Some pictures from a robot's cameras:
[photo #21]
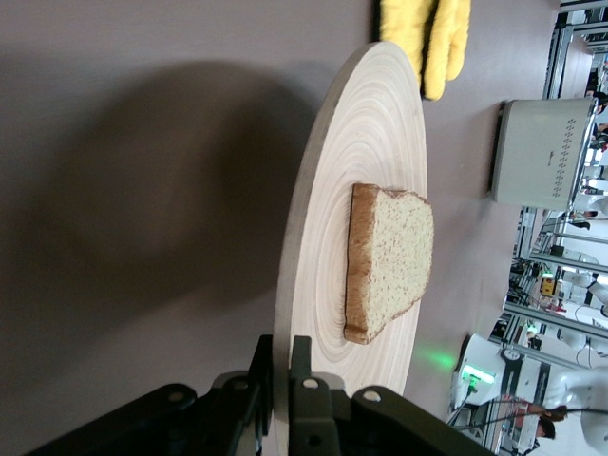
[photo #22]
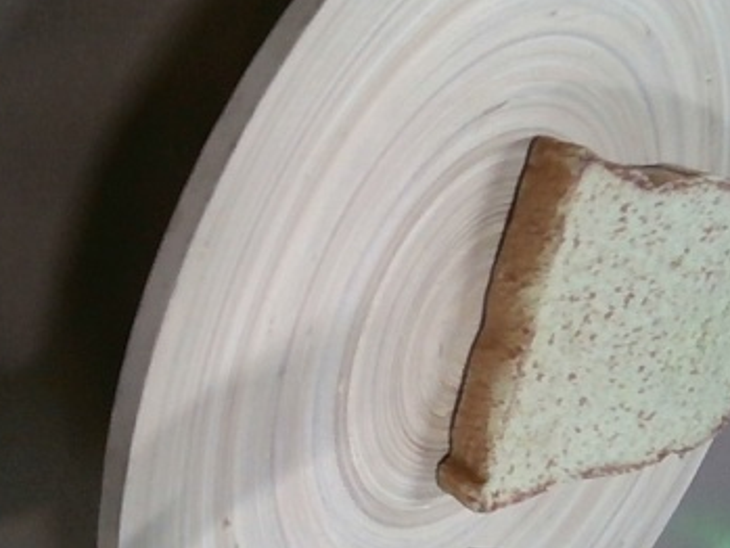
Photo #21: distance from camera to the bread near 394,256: 255 millimeters.
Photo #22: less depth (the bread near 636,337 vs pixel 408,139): Pixel 408,139.
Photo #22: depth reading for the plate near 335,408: 221 millimeters.
